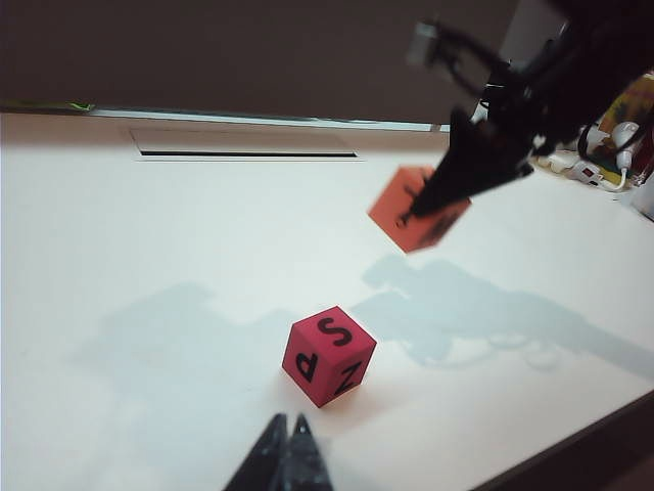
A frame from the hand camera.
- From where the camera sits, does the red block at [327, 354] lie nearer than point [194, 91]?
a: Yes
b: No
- a
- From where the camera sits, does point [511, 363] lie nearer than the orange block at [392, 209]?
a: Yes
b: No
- b
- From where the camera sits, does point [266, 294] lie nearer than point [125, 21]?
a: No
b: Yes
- b
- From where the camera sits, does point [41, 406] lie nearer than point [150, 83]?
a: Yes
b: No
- a
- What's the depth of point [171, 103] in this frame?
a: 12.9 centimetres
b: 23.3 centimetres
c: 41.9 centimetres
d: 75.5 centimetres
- d
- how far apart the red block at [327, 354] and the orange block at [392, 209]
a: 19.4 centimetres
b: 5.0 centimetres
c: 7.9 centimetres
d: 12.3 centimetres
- d
